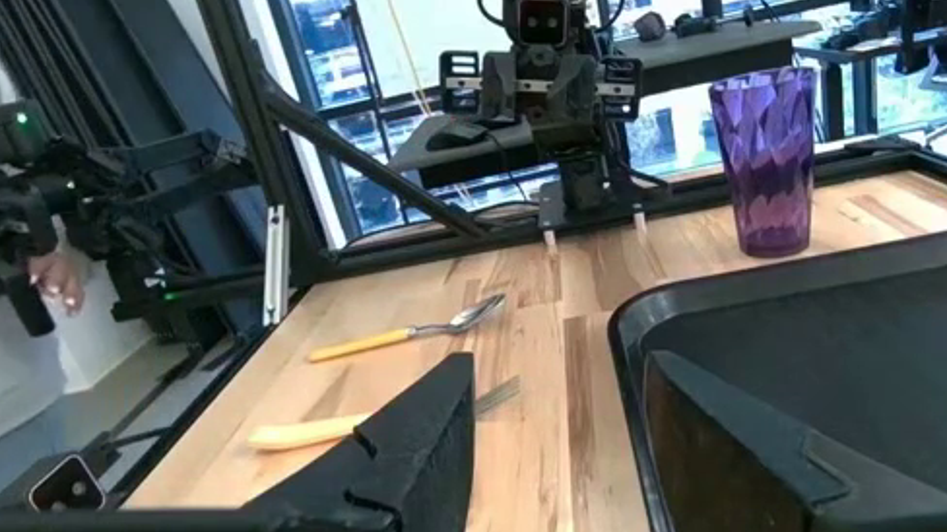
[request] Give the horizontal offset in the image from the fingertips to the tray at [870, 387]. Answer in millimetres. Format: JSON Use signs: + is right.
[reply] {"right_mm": 206}
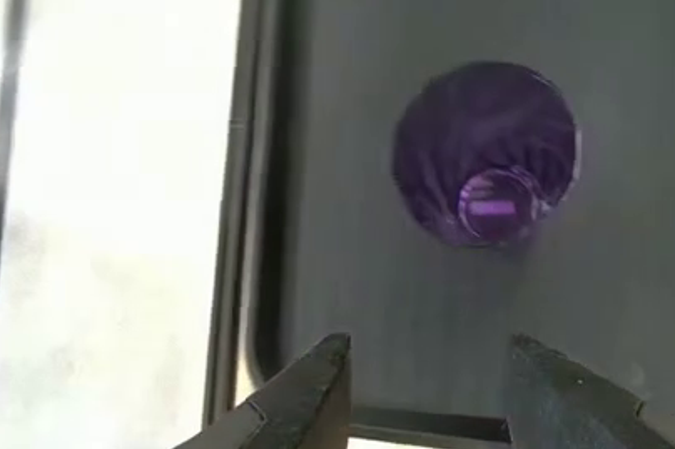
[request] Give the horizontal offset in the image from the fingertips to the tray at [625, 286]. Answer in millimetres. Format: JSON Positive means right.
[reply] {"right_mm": 160}
